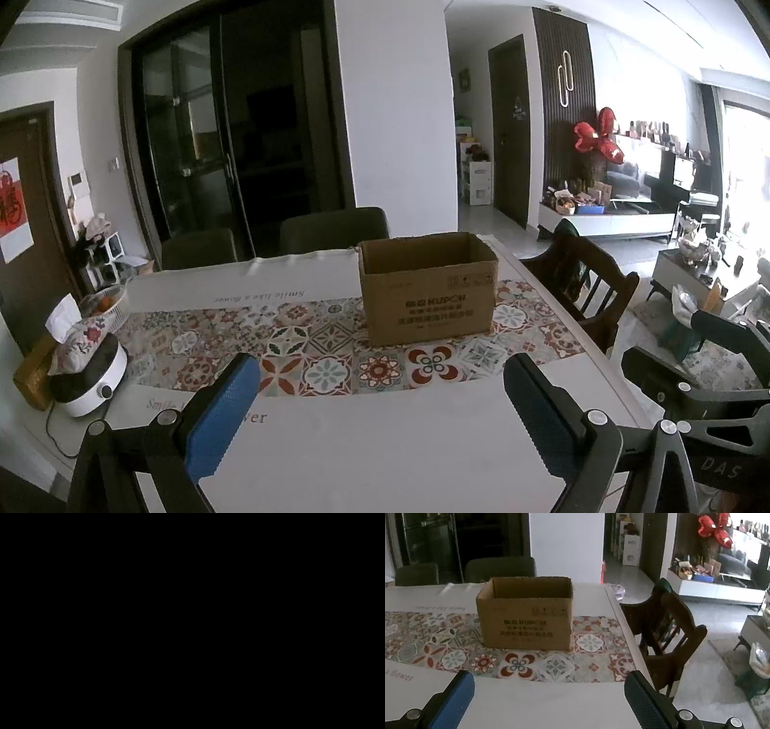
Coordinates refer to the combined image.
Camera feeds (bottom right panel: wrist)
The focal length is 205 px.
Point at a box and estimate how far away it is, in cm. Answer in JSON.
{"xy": [526, 614], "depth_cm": 47.8}
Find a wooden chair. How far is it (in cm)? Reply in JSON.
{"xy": [666, 630], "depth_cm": 68.2}
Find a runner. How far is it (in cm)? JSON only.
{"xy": [447, 650], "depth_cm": 53.3}
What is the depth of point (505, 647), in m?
0.536
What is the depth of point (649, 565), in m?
3.074
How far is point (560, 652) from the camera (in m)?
0.529
